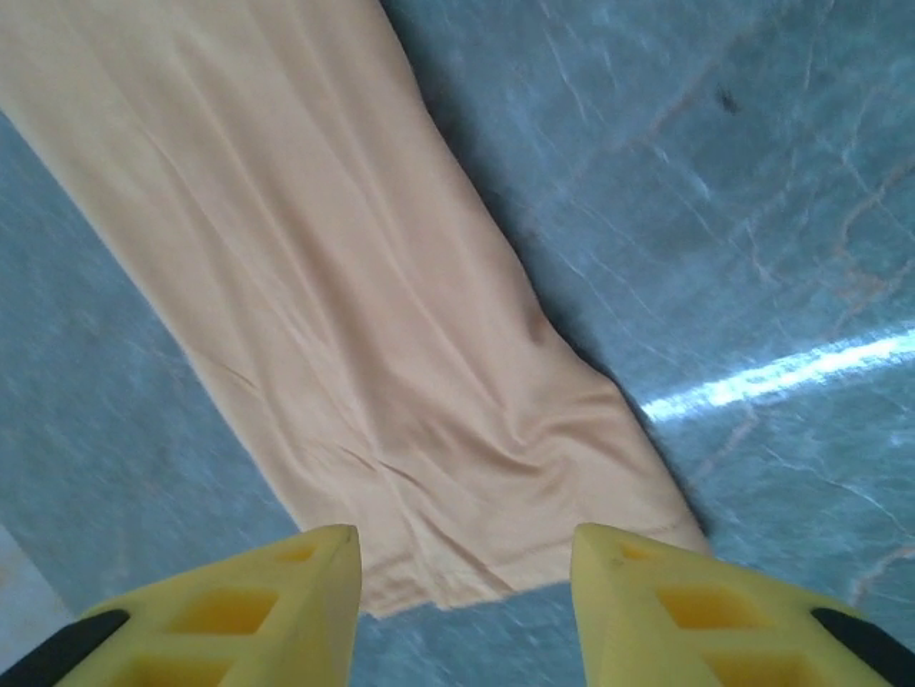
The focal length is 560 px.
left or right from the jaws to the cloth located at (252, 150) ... Left.
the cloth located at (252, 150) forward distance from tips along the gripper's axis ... 0.166 metres.
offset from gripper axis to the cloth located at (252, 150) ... Left 0.085 metres; up 0.042 metres.
